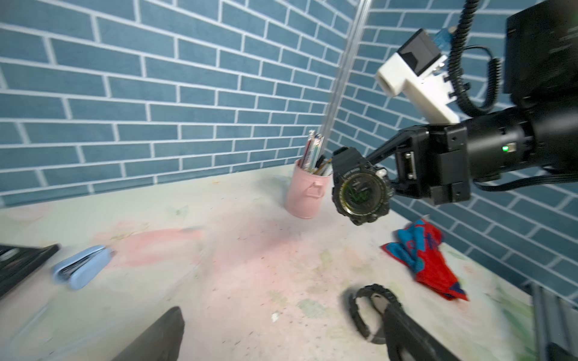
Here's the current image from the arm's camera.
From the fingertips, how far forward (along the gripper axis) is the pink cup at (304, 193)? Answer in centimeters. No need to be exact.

approx. 36 centimetres

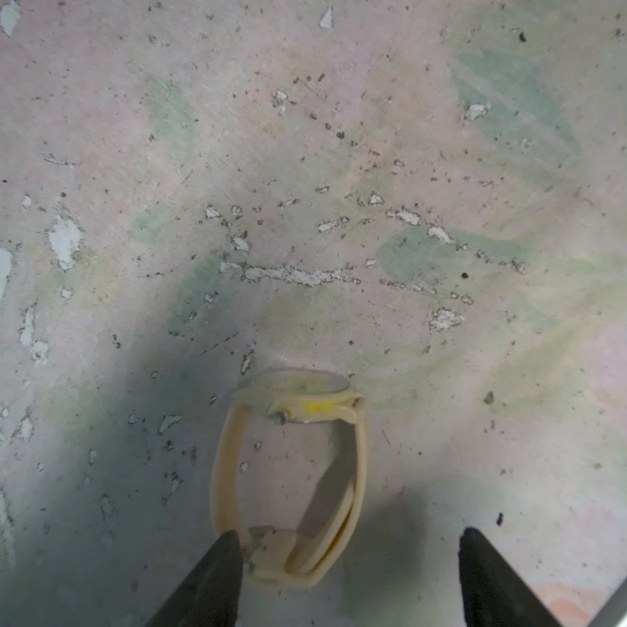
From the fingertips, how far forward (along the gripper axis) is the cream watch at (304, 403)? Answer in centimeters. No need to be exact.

approx. 3 centimetres

